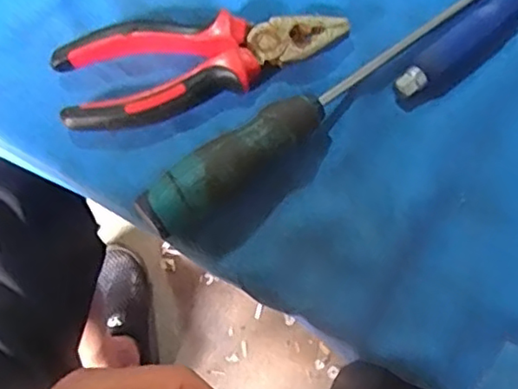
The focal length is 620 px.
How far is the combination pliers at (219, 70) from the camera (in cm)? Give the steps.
Opposite edges: (56, 71), (348, 20)
Physical size parallel to the image plane ≈ 15.9 cm
Apparent size = √((348 - 56)² + (71 - 20)²) = 296 px
Distance from the camera = focal length × physical size / apparent size = 620 × 15.9 / 296 = 33.3 cm
